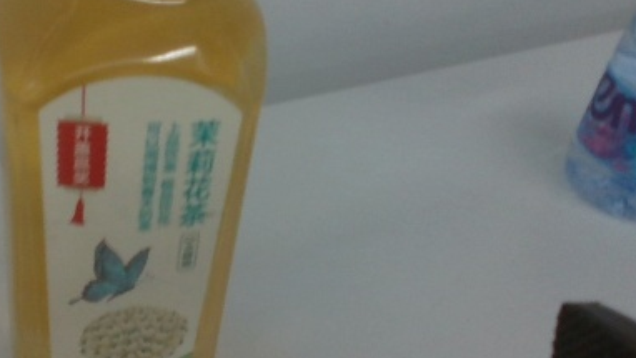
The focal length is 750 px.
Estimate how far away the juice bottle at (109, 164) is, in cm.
17.7
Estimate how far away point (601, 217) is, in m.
0.38
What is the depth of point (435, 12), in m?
0.53
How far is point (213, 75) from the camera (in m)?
0.16
